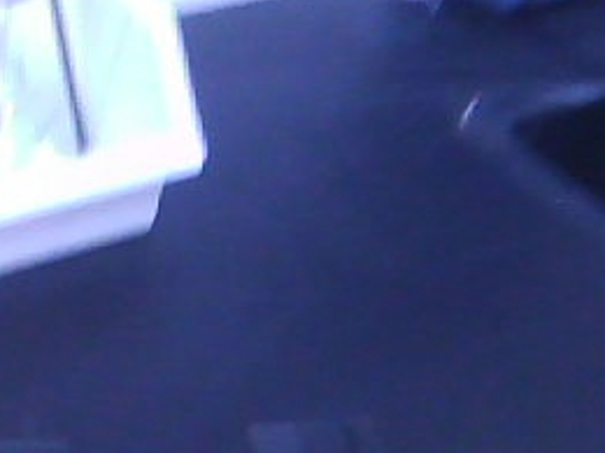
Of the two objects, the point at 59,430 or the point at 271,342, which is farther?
the point at 271,342

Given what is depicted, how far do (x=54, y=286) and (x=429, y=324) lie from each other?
19.7 cm

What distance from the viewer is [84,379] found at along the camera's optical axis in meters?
0.538

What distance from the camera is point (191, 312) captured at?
23.18 inches

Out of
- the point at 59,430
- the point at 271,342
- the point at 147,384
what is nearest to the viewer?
the point at 59,430

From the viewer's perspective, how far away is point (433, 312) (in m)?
0.623

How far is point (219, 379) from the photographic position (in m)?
0.555

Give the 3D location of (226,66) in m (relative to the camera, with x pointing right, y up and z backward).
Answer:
(-0.051, 0.109, -0.780)

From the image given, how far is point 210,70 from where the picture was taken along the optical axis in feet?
2.531

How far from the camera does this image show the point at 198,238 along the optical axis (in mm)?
635

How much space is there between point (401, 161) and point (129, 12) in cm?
21.3

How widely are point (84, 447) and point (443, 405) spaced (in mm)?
177

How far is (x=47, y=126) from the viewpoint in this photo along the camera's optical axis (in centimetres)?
65.4

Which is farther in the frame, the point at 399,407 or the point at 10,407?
the point at 399,407

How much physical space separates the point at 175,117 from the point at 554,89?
0.338 meters

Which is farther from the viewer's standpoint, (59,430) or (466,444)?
(466,444)

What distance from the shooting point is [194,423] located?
53.0cm

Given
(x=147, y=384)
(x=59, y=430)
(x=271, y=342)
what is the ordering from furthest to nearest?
(x=271, y=342), (x=147, y=384), (x=59, y=430)

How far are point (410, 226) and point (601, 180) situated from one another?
9.89 inches

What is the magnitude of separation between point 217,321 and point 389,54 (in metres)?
0.311

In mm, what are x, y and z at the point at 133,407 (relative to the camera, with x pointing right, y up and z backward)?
(-78, -85, -531)

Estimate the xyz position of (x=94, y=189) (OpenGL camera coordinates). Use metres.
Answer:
(-0.103, 0.018, -0.560)

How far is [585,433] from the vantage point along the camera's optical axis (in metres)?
0.575
